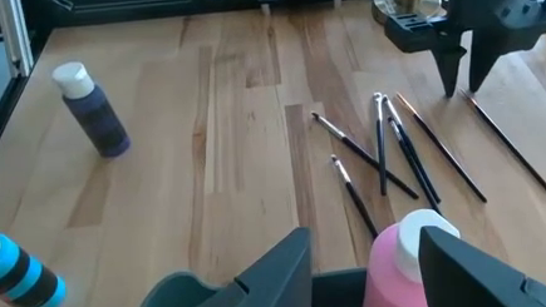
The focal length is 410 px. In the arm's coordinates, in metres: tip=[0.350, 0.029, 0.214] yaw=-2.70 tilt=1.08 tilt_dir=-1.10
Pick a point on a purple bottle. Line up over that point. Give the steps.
Purple bottle: at (94, 109)
Going straight down, the gripper lands: below the picture
Error right in the picture ≈ -0.246 m
Error up in the picture ≈ 0.236 m
Picture right, in the arm's axes = (cos(yaw), sin(yaw)) = (cos(-2.70), sin(-2.70)) = (-0.904, -0.427)
Picture up, in the arm's axes = (-sin(yaw), cos(yaw)) = (0.427, -0.904)
Move = error right × picture right + error up × picture up = -0.246 × (-0.904, -0.427) + 0.236 × (0.427, -0.904) = (0.323, -0.108) m
New position = tip + move = (0.350, 0.029) + (0.323, -0.108) = (0.673, -0.079) m
Length of the move = √(0.323² + (-0.108)²) = 0.341 m
Lined up before the move (within 0.02 m)? 0.341 ≥ 0.02, so no
